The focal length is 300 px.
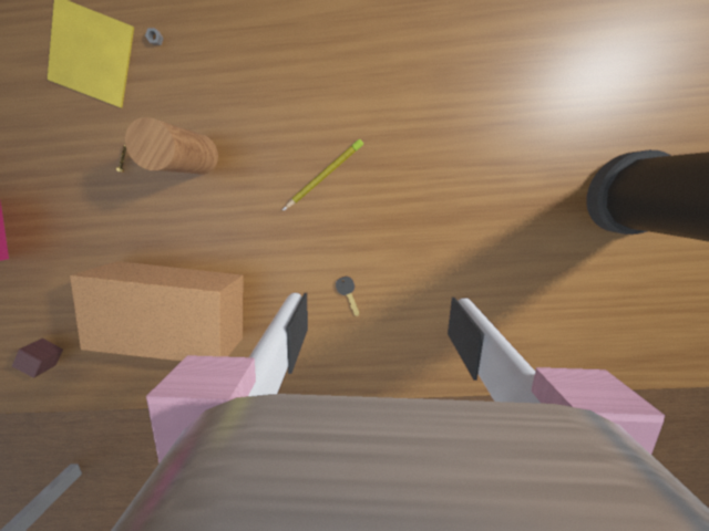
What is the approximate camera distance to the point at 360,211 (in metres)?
0.355

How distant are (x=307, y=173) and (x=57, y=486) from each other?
185.9cm

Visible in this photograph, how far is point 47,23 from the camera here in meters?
0.316

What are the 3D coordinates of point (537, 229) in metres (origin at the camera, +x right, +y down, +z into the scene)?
(0.217, -0.043, 0.354)

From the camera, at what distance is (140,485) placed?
4.578 feet

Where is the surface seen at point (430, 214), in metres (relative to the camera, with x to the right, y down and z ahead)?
(0.090, -0.061, 0.353)

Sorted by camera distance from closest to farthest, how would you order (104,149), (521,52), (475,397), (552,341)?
1. (521,52)
2. (104,149)
3. (552,341)
4. (475,397)

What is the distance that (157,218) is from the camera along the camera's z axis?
0.365 meters

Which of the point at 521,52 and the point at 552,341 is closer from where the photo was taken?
the point at 521,52

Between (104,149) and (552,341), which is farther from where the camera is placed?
(552,341)

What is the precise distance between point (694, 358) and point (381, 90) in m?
0.522

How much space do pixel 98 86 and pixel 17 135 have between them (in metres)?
0.120

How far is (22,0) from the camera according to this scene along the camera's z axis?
12.25 inches

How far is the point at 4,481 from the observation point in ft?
4.651

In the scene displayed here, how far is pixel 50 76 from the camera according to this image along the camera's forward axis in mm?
327

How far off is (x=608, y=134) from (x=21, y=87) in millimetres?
650

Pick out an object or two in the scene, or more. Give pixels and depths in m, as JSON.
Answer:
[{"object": "key", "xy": [347, 291], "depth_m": 0.377}, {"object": "cylinder", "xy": [170, 147], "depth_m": 0.266}, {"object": "pencil", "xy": [325, 173], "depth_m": 0.338}, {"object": "nut", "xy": [151, 34], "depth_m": 0.313}, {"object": "tile", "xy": [90, 52], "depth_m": 0.319}, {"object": "box", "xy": [157, 311], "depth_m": 0.326}]

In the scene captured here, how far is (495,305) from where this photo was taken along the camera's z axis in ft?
1.245
